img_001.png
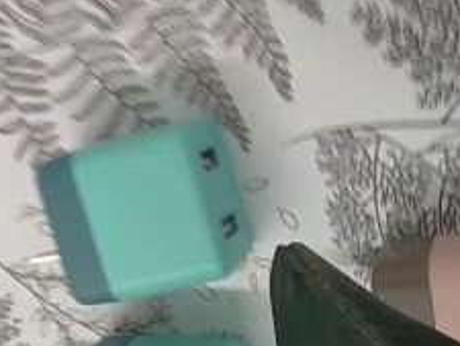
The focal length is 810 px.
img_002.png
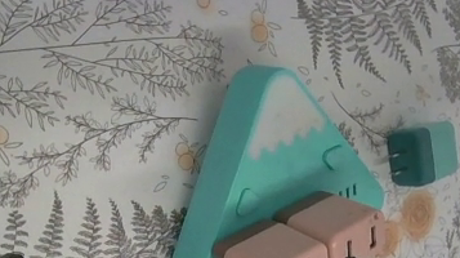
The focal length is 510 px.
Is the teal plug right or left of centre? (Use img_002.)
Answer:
Right.
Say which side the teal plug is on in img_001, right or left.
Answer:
Left.
